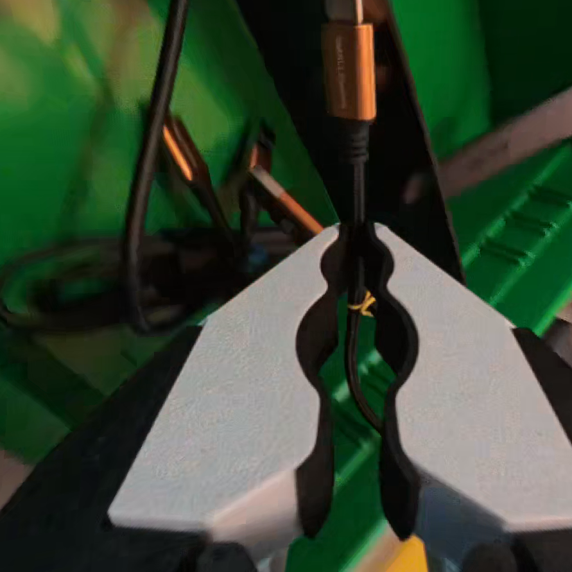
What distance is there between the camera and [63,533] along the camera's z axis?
0.067 metres

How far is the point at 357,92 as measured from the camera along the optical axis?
0.111 meters

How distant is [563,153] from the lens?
271 mm

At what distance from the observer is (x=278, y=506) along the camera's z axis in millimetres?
70

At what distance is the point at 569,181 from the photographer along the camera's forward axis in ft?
0.848

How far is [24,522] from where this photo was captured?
6.9 centimetres

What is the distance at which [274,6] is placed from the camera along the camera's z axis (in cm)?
16.7

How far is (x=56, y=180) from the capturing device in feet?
0.584

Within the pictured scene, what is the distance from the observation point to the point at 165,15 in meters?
0.176
